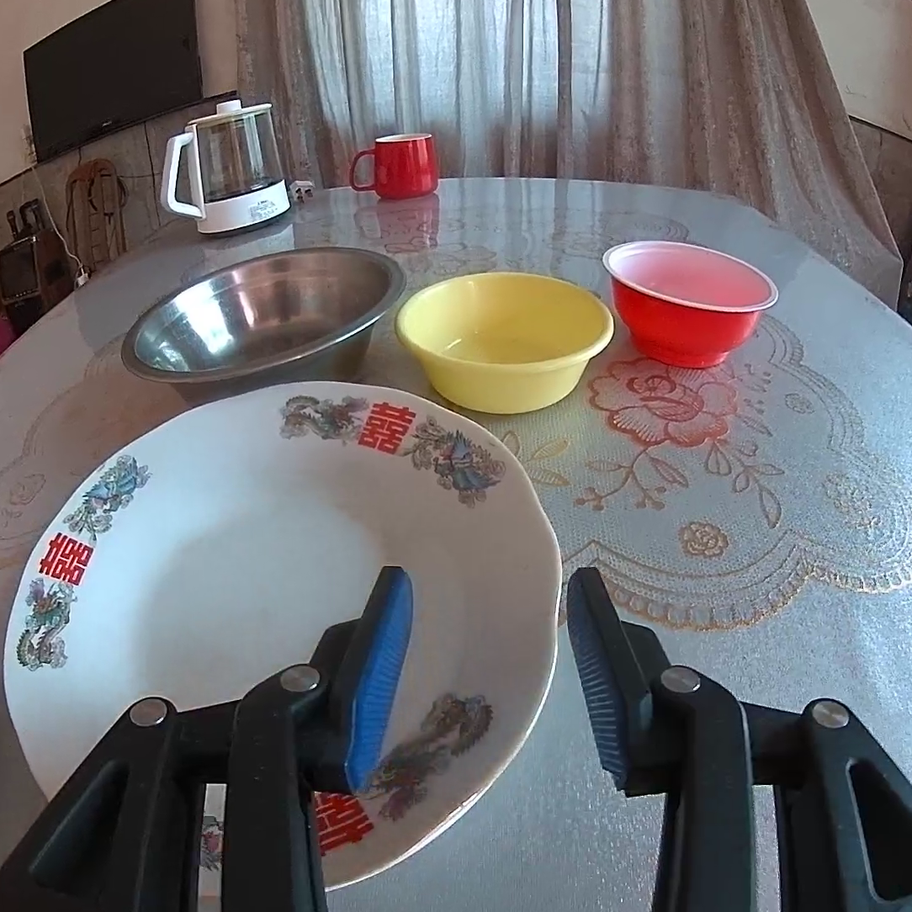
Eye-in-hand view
Does a leftward nudge carry the steel bowl at (x=265, y=318) toward the centre or away from the centre of the image?

Away from the centre.

Which vertical edge of the frame is not the closest one to the dragon plate at (x=231, y=554), left or right?

Right.

